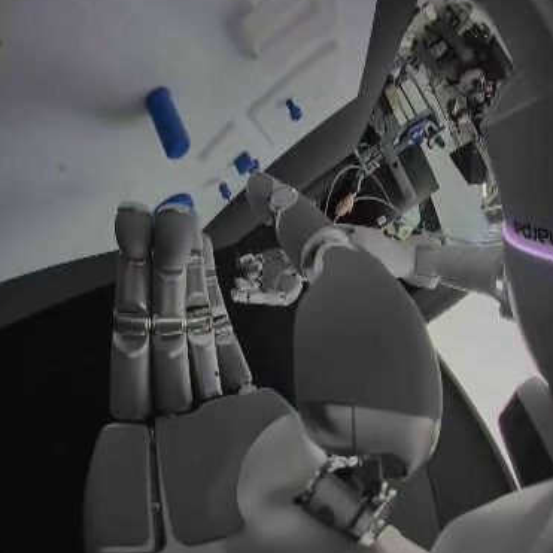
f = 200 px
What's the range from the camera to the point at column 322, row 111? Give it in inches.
The depth of the point at column 322, row 111 is 10.3 in.
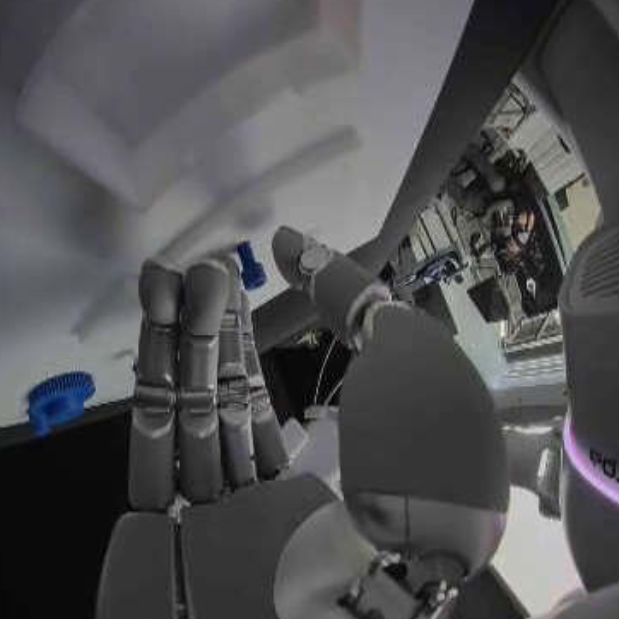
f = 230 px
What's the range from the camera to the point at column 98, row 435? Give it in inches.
The depth of the point at column 98, row 435 is 20.7 in.
